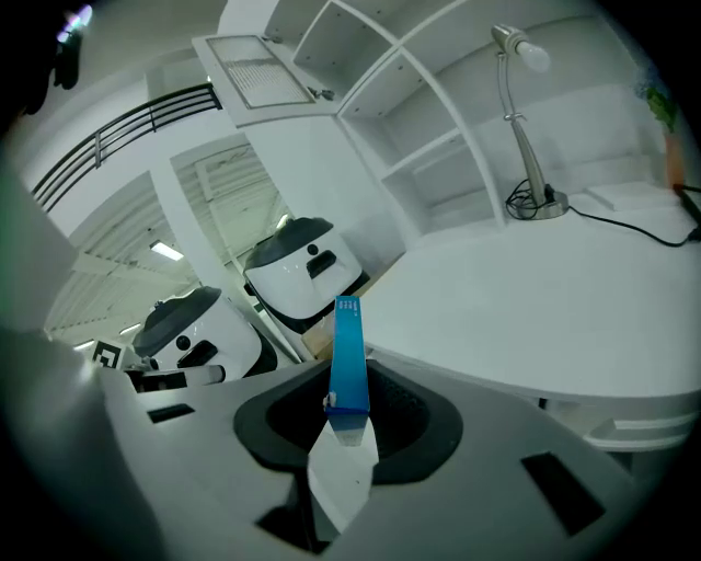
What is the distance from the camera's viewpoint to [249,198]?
289.0 centimetres

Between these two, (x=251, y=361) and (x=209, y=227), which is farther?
(x=209, y=227)

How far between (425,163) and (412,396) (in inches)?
27.88

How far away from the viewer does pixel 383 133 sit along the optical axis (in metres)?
0.479

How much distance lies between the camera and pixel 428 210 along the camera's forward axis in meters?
0.587

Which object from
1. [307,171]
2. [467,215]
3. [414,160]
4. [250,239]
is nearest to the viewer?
[414,160]

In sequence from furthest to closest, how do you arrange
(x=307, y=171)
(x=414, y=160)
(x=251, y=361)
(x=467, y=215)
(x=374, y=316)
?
1. (x=307, y=171)
2. (x=251, y=361)
3. (x=467, y=215)
4. (x=414, y=160)
5. (x=374, y=316)

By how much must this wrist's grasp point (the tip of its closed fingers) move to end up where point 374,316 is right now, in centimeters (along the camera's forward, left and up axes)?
(20.2, -5.4, -1.6)

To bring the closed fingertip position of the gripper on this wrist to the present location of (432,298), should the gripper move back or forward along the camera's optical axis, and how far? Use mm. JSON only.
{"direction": "forward", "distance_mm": 152}

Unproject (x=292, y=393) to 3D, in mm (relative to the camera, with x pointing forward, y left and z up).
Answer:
(65, 26, -52)

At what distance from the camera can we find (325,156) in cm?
79.1

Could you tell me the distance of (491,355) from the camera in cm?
12.7

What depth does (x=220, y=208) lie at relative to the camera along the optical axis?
8.277 ft

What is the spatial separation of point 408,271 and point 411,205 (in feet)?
0.887

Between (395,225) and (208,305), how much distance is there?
757 mm

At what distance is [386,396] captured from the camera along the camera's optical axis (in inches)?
3.04

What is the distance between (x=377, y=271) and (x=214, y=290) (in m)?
0.916

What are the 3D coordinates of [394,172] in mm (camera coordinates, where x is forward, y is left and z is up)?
(409, -127, 302)

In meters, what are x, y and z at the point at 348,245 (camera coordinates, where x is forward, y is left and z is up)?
(1.132, 0.004, 0.237)

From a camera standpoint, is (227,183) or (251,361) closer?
(251,361)

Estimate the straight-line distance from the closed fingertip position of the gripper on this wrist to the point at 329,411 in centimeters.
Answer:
3.6

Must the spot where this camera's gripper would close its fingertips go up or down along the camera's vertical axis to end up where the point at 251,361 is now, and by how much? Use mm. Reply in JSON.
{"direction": "down", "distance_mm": 278}

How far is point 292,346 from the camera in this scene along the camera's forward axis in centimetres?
85.9

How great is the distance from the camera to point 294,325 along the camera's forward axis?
721mm

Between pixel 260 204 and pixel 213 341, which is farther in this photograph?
pixel 260 204

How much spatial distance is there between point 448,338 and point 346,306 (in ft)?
0.471

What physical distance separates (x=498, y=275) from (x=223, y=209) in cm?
385.5
